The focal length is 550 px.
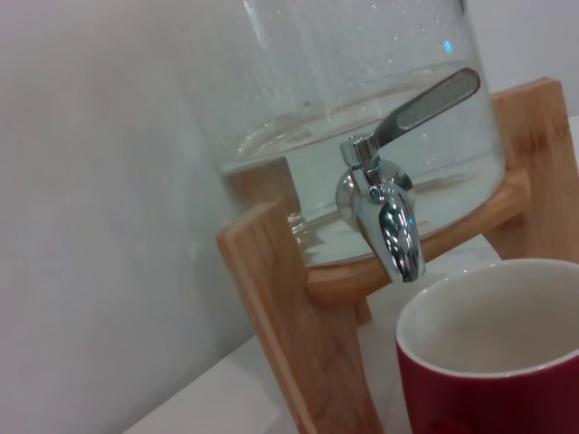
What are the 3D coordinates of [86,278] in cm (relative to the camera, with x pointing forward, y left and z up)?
(36.9, 13.1, -3.9)

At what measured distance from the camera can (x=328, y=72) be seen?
23.8 cm

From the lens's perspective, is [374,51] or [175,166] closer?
[374,51]

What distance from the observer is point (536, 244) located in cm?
30.2

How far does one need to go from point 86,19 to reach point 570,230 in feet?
1.05

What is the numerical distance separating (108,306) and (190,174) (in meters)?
0.11

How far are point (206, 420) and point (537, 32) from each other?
0.54 meters

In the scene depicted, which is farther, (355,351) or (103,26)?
(103,26)

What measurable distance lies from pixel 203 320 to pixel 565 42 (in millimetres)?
500

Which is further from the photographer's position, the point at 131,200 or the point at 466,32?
the point at 131,200

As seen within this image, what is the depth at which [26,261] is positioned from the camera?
34.6cm

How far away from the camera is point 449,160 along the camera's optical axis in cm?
25.1

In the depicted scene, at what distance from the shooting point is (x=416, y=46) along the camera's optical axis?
0.23 metres

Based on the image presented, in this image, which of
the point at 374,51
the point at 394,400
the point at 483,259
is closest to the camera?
the point at 374,51

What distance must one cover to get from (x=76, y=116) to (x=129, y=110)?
0.04 metres

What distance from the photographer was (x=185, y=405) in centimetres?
38.4

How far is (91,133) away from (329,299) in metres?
0.21

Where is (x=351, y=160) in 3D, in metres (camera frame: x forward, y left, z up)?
(0.216, -0.027, 0.023)

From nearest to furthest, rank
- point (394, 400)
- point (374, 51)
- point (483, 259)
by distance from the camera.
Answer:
1. point (374, 51)
2. point (394, 400)
3. point (483, 259)

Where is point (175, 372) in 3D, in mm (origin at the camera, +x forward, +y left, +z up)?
(413, 81, -114)

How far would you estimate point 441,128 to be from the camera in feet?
0.81

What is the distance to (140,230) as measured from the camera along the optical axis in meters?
0.39

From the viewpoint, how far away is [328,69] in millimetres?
238
